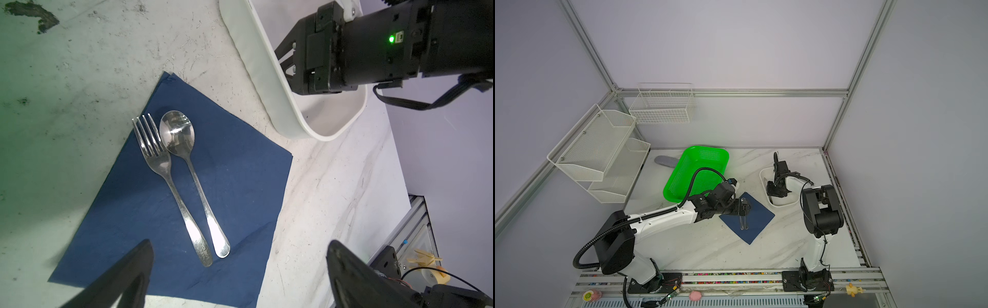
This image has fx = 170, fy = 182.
Query: left/right + up/down from the gripper axis to the white tray @ <266, 69>
(Unit: millimeters) No need to be exact. Count right and down as positive.
Result: +32, -77
Query: Is the gripper more to the left than the silver fork @ <165, 171> is?
Result: Nope.
Query: For this frame, decide whether the end effector is aligned with the navy paper napkin @ <234, 187> to within 30 mm.
Result: Nope.
